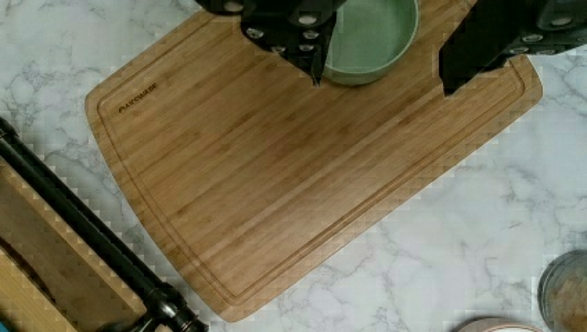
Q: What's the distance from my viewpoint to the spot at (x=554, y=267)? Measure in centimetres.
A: approx. 42.5 cm
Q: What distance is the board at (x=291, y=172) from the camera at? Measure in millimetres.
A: approx. 437 mm
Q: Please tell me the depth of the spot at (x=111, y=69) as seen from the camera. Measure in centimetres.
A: approx. 46.7 cm
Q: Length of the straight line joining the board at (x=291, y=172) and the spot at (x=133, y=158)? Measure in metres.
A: approx. 0.166 m
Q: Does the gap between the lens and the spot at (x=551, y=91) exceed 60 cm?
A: no
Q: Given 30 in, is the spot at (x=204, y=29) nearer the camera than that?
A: yes
